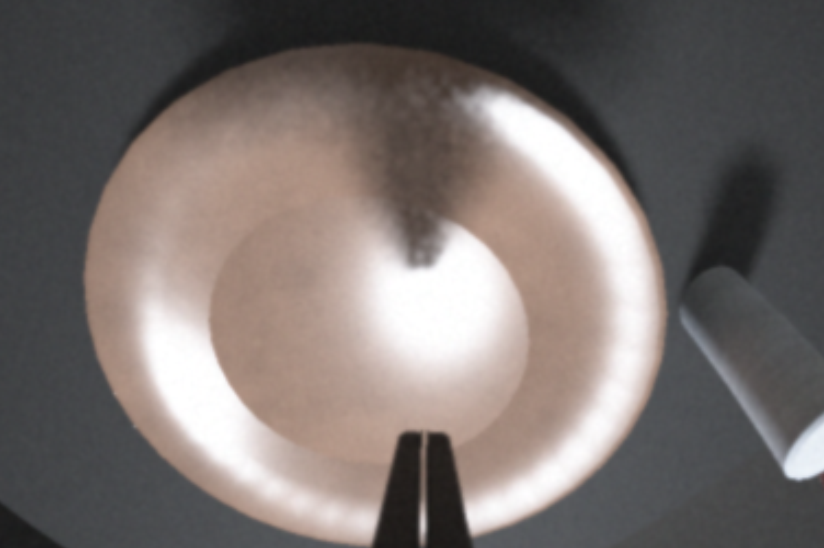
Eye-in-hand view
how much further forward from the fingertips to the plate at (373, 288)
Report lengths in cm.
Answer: The plate at (373, 288) is 4.5 centimeters ahead.
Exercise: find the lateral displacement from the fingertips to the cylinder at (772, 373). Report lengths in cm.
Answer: 9.5 centimeters right, more or less.
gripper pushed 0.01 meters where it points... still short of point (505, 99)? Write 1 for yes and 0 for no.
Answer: 1
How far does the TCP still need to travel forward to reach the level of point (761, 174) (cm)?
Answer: 4.8 centimeters.
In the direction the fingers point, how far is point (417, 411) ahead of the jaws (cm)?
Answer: Roughly 4.6 centimeters ahead of the tips.
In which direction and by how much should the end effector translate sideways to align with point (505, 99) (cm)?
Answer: My estimate is 2.0 centimeters right.
